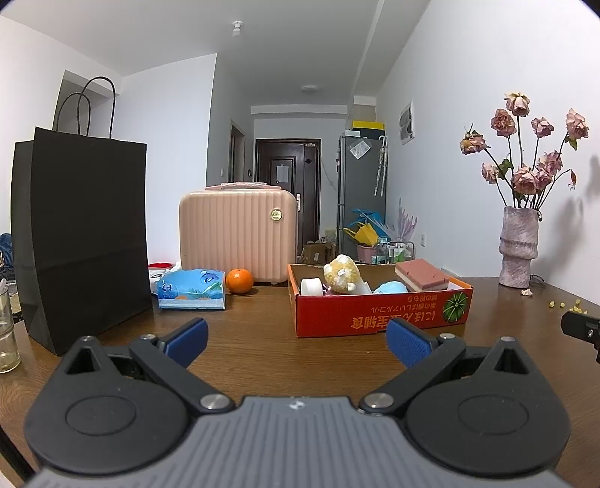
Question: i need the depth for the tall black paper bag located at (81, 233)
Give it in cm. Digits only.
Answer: 33.0

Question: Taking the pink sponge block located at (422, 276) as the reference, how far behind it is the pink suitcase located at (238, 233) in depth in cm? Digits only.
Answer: 18.2

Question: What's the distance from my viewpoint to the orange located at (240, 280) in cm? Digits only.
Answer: 61.7

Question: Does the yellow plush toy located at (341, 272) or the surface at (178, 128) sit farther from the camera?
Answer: surface at (178, 128)

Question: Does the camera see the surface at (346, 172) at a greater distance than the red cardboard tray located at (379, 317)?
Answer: yes

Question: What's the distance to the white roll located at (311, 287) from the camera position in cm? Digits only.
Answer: 52.0

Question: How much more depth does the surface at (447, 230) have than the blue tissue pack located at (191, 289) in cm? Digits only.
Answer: 110.3

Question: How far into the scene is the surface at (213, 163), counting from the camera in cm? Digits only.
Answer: 295.7

